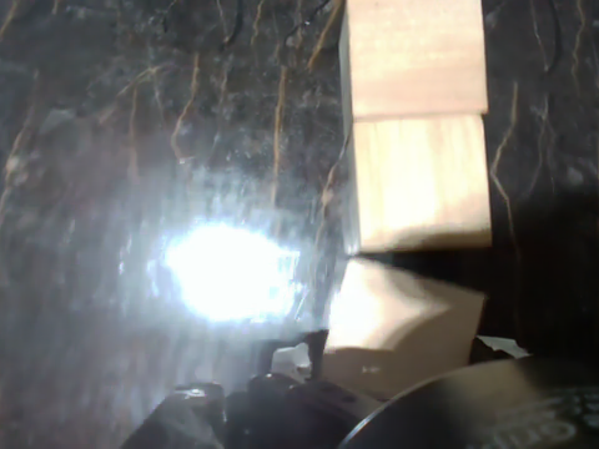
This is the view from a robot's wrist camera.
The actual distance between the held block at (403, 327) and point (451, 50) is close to 10 cm.
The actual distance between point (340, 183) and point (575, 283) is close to 11 cm.
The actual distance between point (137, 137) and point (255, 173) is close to 6 cm.
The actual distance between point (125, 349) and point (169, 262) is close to 4 cm.
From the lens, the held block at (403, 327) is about 19 cm away.
